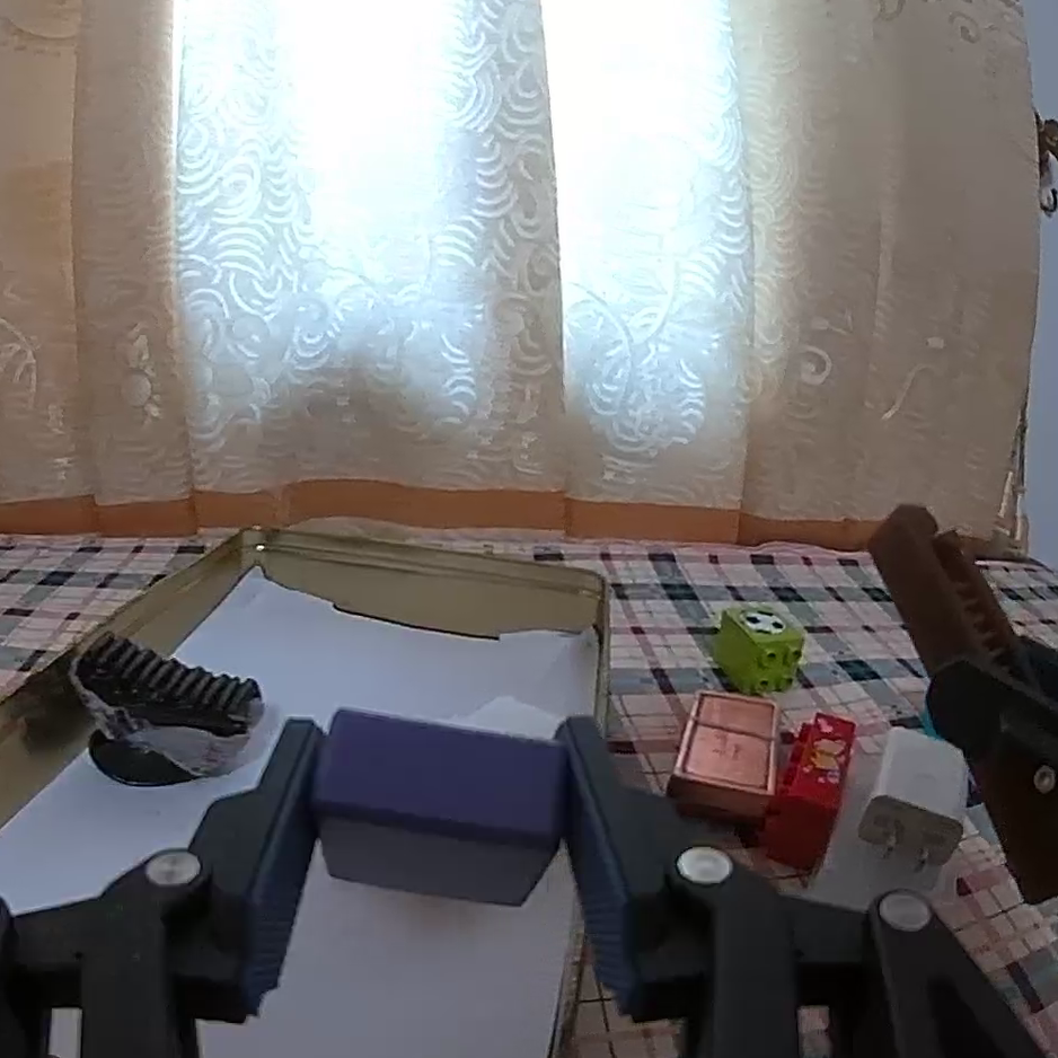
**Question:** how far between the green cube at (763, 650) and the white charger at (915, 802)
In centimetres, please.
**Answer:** 14.5 centimetres

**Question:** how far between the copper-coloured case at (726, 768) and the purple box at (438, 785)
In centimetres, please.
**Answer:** 18.6 centimetres

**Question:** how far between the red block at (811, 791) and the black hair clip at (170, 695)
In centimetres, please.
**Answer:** 22.8 centimetres

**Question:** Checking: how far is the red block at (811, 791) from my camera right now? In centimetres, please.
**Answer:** 20.7 centimetres

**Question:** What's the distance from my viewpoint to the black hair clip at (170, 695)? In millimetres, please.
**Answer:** 227 millimetres

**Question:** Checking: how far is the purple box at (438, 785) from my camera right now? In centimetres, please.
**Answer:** 10.0 centimetres

